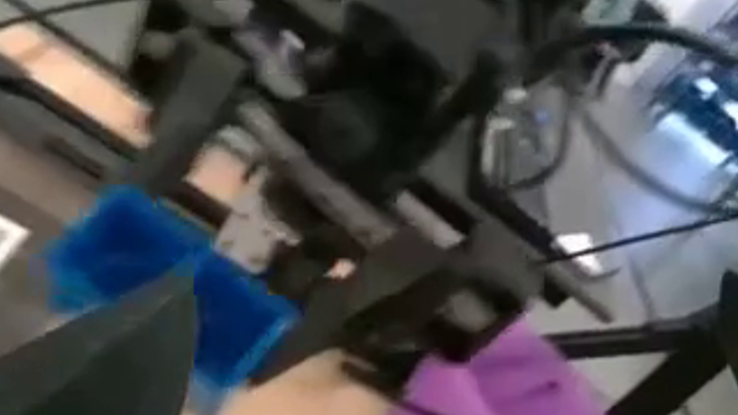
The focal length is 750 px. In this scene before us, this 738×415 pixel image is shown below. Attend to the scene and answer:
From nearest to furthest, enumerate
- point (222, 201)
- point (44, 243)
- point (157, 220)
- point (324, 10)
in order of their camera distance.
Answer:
point (157, 220) < point (44, 243) < point (222, 201) < point (324, 10)

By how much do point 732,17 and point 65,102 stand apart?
4936 mm

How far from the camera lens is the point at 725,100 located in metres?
4.664

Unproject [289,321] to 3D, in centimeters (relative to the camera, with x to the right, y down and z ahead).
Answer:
(-2.5, 3.5, 23.8)

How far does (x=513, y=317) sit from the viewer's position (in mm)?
277

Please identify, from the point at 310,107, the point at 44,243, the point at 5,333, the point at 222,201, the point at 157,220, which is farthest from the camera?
the point at 222,201

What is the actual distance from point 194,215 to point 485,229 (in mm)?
504

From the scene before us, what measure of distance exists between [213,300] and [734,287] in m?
0.167

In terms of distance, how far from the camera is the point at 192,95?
0.860 ft

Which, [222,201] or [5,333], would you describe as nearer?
[5,333]

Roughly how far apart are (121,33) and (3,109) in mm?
2282

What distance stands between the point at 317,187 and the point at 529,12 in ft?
0.358

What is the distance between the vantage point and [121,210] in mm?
230

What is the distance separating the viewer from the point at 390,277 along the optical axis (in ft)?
0.837

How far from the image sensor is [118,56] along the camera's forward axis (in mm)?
2604

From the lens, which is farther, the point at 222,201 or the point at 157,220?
the point at 222,201

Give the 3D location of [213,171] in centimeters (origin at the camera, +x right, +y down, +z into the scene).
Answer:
(-17.1, -4.0, 82.8)

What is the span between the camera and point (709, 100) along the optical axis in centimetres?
470.4

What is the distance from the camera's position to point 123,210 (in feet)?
0.755

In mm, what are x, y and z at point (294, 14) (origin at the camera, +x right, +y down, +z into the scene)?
(-103, -265, 1015)

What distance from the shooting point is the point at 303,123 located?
0.283 metres

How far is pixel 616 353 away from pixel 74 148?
20.47 inches

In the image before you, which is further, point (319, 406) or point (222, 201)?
point (222, 201)
